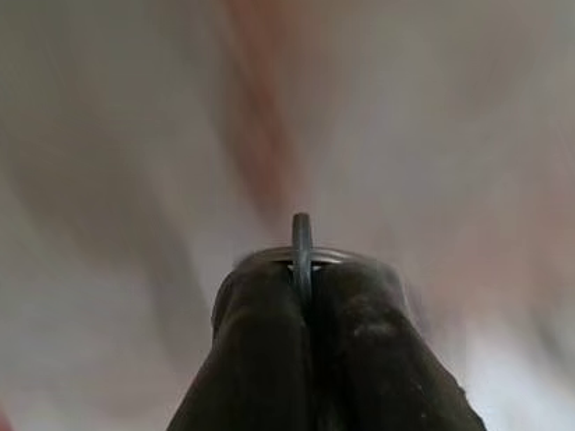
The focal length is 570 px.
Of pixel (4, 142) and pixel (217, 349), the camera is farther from pixel (4, 142).
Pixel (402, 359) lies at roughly 6 cm from the camera.
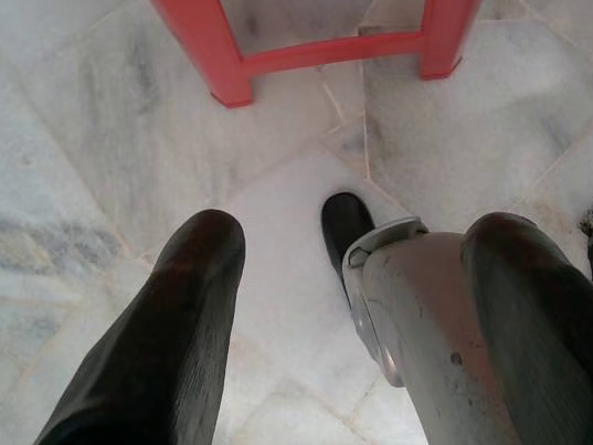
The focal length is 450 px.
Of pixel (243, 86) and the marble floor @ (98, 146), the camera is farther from the marble floor @ (98, 146).
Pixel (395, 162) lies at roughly 61 cm from the camera.
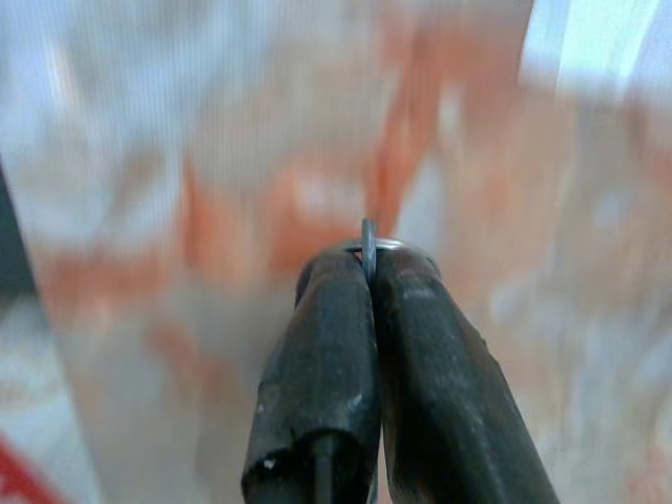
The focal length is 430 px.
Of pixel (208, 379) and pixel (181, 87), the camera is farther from pixel (208, 379).
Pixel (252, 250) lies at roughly 13 cm from the camera.
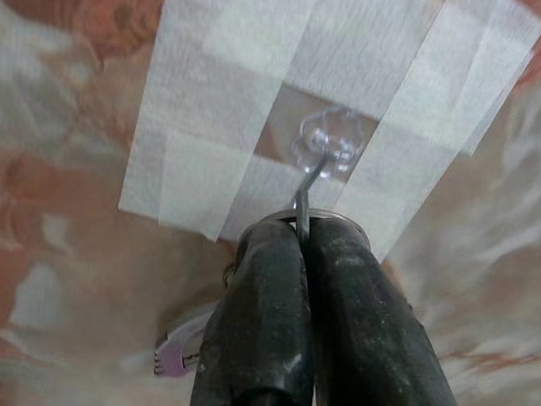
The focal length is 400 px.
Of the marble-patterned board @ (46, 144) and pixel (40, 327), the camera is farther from pixel (40, 327).
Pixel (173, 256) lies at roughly 13 cm from the camera.
